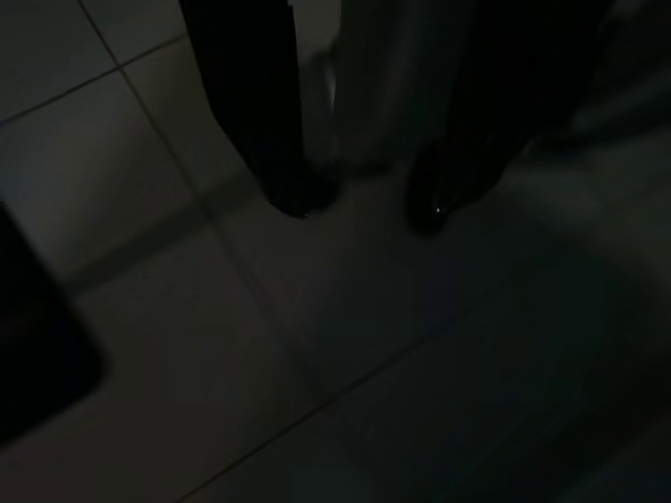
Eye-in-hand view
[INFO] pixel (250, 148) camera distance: 3.1 inches
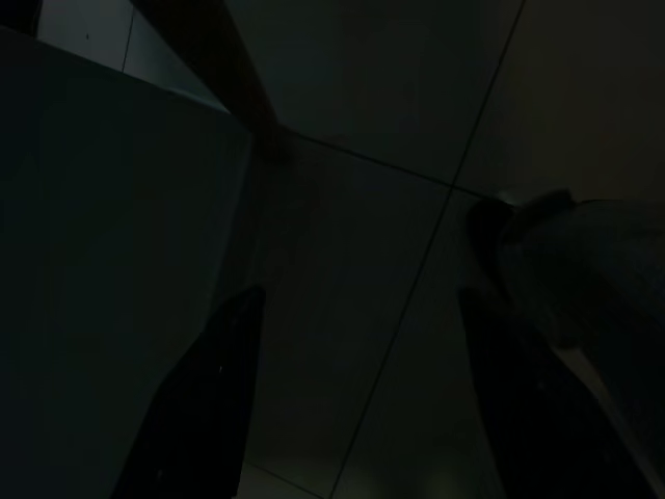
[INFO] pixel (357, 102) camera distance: 22.9 inches
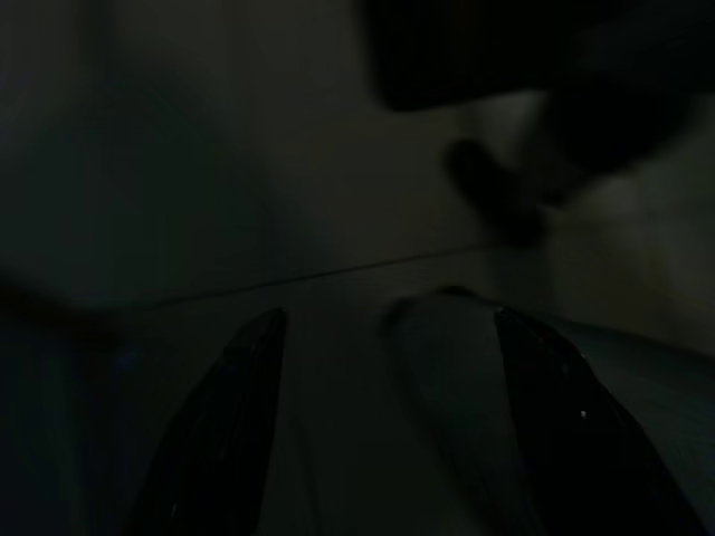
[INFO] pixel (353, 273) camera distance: 25.0 inches
